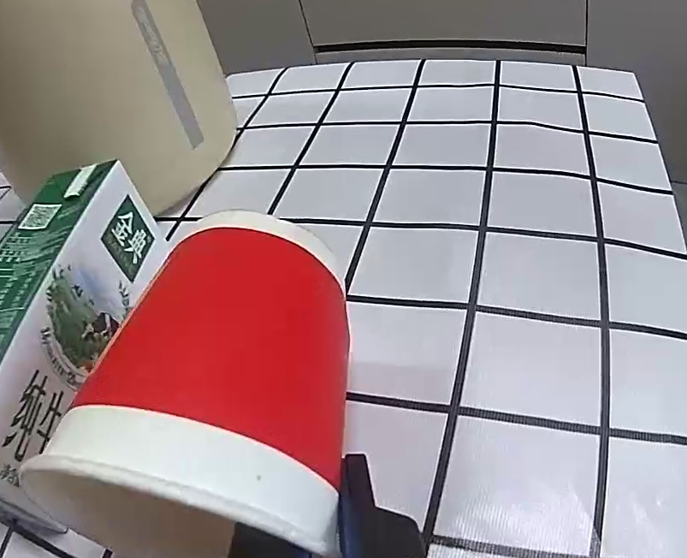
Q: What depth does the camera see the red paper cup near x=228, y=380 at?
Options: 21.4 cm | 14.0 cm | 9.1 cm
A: 9.1 cm
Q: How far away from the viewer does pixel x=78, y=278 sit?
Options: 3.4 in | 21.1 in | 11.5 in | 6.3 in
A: 6.3 in
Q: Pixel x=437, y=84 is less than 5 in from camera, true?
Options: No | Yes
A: No
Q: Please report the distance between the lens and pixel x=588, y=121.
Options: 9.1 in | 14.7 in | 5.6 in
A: 9.1 in
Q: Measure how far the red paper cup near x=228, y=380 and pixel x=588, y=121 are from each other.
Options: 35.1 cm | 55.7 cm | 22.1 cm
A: 22.1 cm
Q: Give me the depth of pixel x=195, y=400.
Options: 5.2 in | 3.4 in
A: 3.4 in
